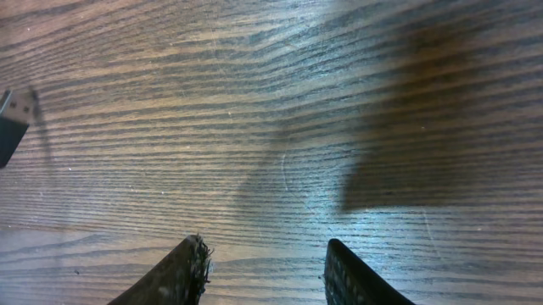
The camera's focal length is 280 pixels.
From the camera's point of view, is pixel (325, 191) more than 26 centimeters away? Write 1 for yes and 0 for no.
0

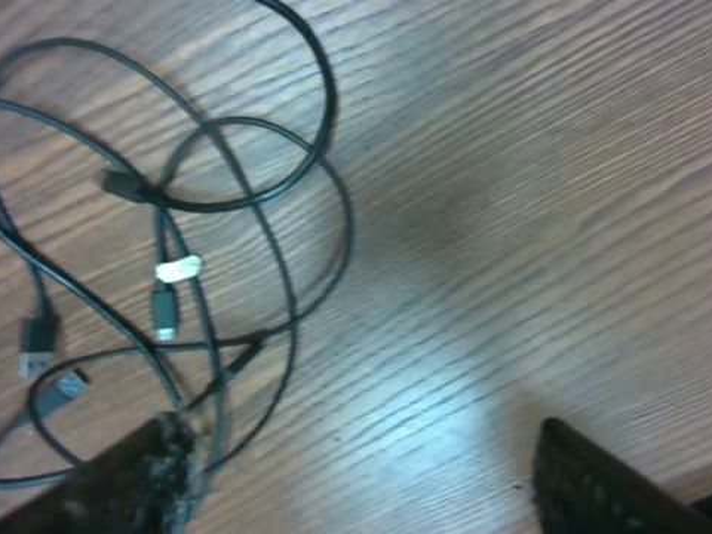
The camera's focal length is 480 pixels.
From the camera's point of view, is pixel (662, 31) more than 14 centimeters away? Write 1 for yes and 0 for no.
1

